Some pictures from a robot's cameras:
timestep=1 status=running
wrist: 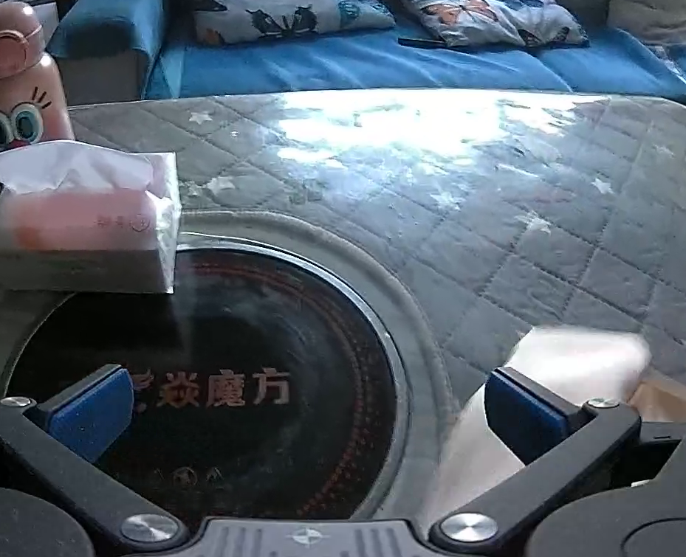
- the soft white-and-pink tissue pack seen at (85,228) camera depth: 298 mm
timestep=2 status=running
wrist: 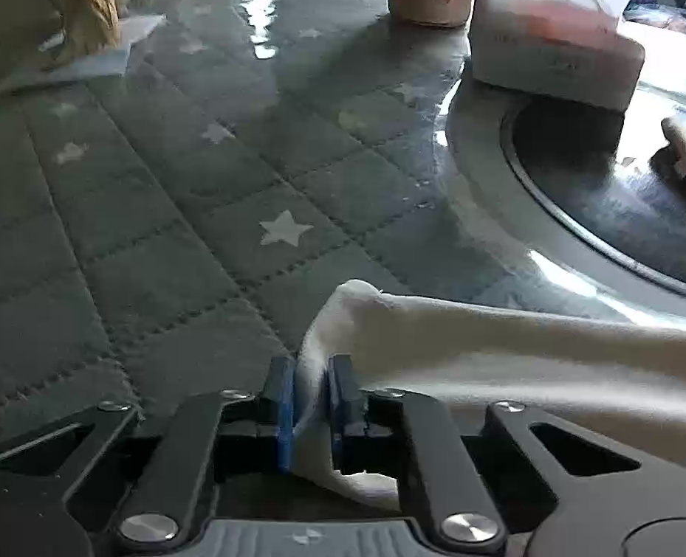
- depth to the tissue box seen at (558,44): 321 mm
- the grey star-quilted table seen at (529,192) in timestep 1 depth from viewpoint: 437 mm
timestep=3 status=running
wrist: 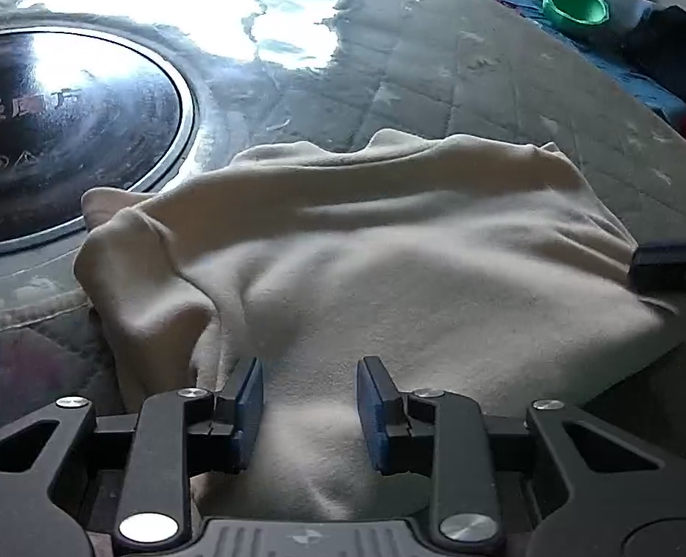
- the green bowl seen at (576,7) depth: 1780 mm
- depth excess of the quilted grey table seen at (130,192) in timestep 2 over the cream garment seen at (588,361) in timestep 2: 91 mm
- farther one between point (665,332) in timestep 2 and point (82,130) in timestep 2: point (82,130) in timestep 2
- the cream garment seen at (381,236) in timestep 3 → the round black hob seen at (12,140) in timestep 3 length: 200 mm
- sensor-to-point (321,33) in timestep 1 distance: 1476 mm
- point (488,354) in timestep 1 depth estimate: 319 mm
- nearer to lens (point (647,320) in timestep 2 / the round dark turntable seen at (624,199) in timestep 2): point (647,320) in timestep 2
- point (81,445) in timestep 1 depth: 108 mm
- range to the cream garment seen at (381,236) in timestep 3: 213 mm
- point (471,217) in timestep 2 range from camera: 252 mm
